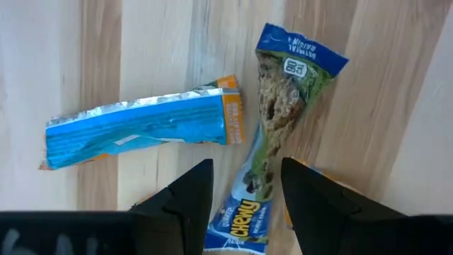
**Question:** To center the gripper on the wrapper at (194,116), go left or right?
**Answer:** left

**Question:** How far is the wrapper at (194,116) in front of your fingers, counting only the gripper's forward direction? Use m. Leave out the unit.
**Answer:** 0.019

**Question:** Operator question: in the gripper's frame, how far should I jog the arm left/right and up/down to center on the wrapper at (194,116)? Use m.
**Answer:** left 0.028, then up 0.021

